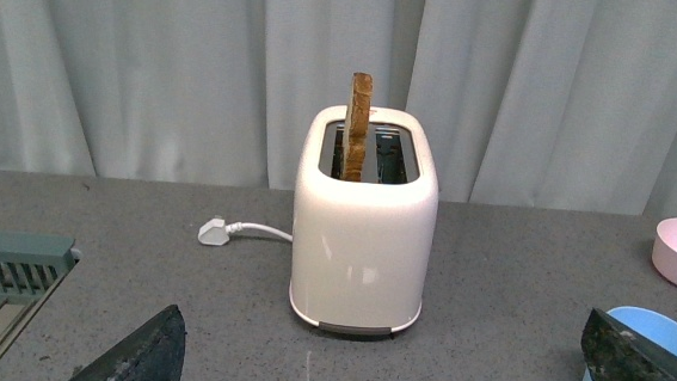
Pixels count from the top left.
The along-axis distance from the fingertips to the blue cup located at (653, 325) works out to 23.4 cm.
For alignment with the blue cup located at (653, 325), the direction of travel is right.
